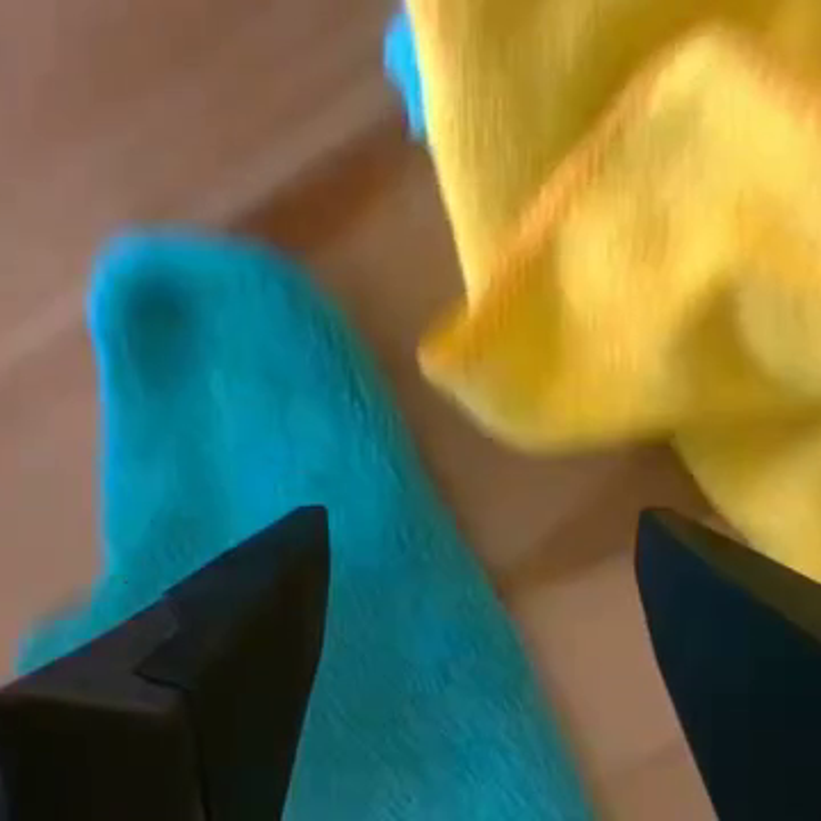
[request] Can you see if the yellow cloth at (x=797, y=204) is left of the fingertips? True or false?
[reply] False.
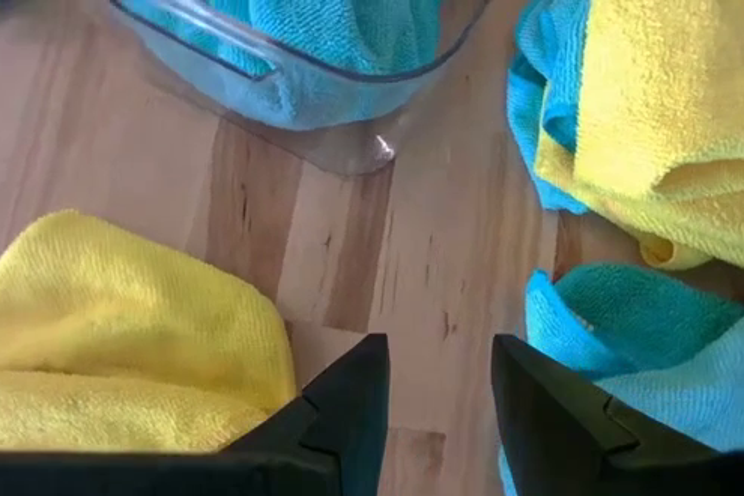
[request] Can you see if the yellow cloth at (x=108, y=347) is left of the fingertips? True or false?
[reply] True.
